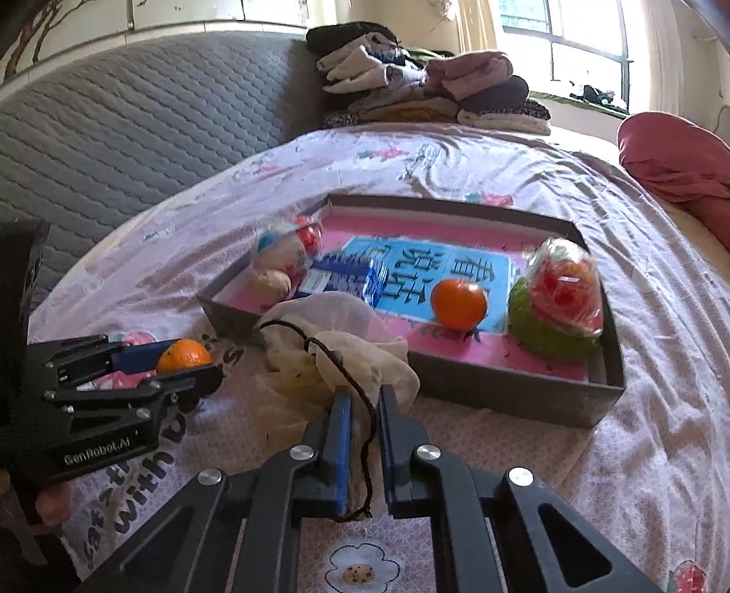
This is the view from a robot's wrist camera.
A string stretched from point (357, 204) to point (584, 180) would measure 16.9 inches.
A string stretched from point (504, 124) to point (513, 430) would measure 45.5 inches.
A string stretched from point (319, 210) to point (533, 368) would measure 11.8 inches.
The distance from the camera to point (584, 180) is 16.3 inches.
